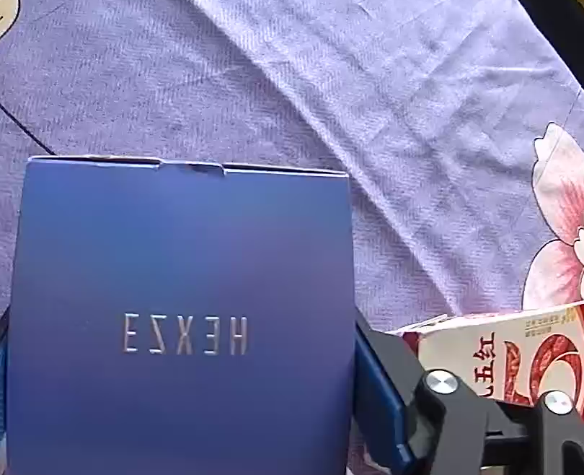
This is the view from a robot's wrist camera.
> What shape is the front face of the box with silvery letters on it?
Roughly square
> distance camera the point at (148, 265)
Approx. 0.088 meters.
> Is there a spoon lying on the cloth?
No, there isn't.
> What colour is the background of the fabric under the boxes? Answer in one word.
Purple
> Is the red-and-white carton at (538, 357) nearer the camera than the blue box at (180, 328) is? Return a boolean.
False
